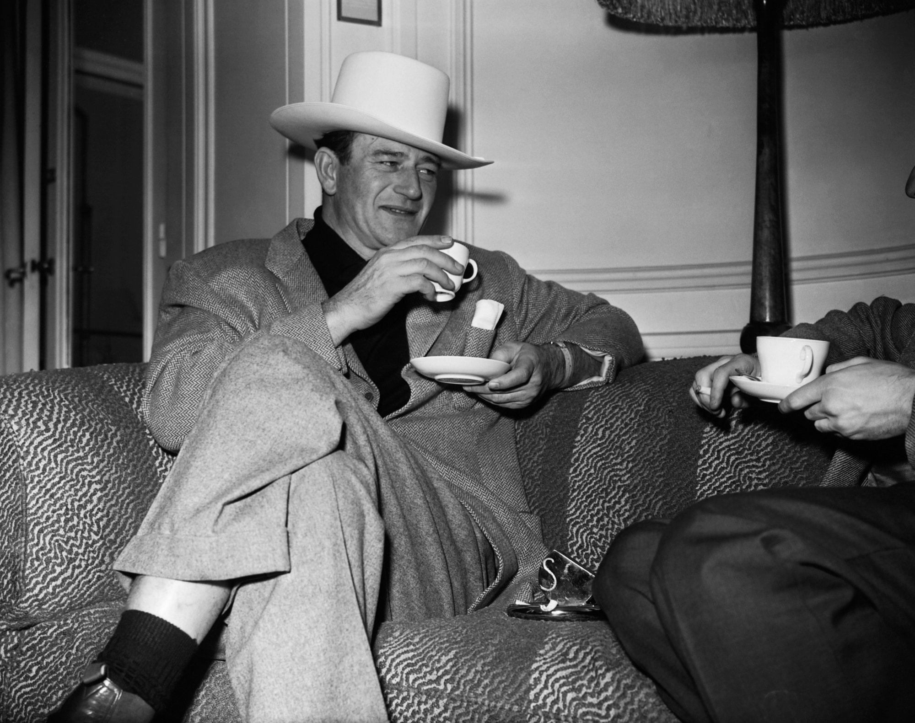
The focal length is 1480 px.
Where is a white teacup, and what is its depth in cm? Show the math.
Location: (790, 360)
Edge pixels: (759, 360), (825, 359)
Size in the image = √((825 - 759)² + (360 - 359)²) = 66 px
Actual size ≈ 8.4 cm
Depth = focal length × actual size / size in the image = 1480 × 8.4 / 66 = 188.4 cm
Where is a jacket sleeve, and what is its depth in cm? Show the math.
Location: (210, 345)
Edge pixels: (144, 389), (318, 305)
Size in the image = √((318 - 144)² + (389 - 305)²) = 193 px
Actual size ≈ 28.4 cm
Depth = focal length × actual size / size in the image = 1480 × 28.4 / 193 = 217.8 cm
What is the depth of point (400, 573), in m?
2.006
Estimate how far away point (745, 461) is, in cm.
214.6
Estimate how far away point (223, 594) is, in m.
1.796
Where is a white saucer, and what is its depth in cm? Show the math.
Location: (459, 369)
Edge pixels: (413, 367), (507, 371)
Size in the image = √((507 - 413)² + (371 - 367)²) = 94 px
Actual size ≈ 13.5 cm
Depth = focal length × actual size / size in the image = 1480 × 13.5 / 94 = 212.6 cm
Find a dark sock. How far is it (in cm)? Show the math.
Location: (147, 656)
Edge pixels: (127, 610), (167, 704)
Size in the image = √((167 - 127)² + (704 - 610)²) = 102 px
Actual size ≈ 12.0 cm
Depth = focal length × actual size / size in the image = 1480 × 12.0 / 102 = 174.1 cm
